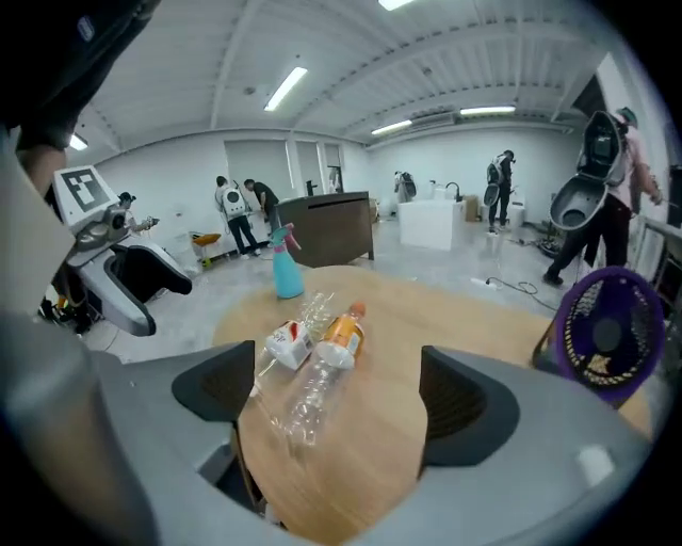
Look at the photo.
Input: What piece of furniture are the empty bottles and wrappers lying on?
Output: On a round wooden table
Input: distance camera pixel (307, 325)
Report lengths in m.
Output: 0.33 meters
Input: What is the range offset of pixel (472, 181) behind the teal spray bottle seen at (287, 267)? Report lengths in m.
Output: 2.82 meters
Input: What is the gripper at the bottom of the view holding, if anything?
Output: The gripper is open and isn't holding anything.
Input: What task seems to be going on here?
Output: Someone seems to be using a gripper to clear litter off a round wooden table.
